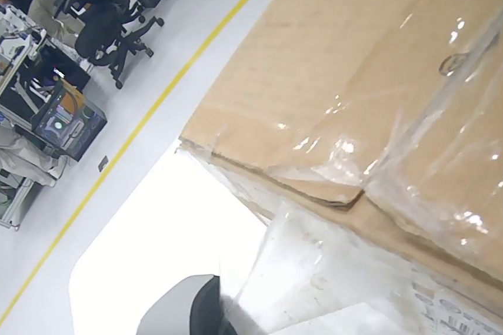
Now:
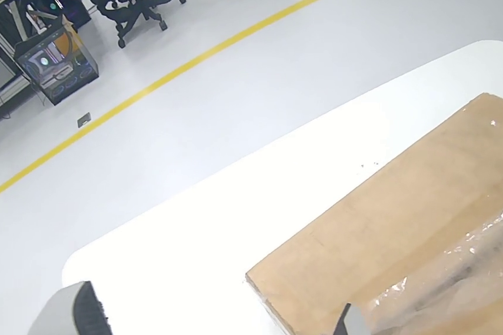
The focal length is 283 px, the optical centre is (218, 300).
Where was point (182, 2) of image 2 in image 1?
[161, 25]
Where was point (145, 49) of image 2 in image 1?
[138, 81]
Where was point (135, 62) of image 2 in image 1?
[133, 95]
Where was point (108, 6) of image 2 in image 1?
[97, 55]
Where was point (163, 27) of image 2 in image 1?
[150, 54]
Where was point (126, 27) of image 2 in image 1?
[118, 68]
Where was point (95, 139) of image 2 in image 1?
[115, 177]
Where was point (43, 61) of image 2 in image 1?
[57, 125]
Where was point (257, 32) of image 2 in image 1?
[236, 15]
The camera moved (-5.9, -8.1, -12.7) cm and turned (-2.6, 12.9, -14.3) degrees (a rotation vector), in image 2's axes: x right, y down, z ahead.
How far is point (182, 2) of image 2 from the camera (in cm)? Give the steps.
Match in image 1: (161, 25)
Lens distortion: too large to triangulate
Estimated depth: about 225.3 cm
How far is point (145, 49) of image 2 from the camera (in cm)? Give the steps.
Match in image 1: (138, 81)
Lens distortion: too large to triangulate
Estimated depth: about 214.1 cm
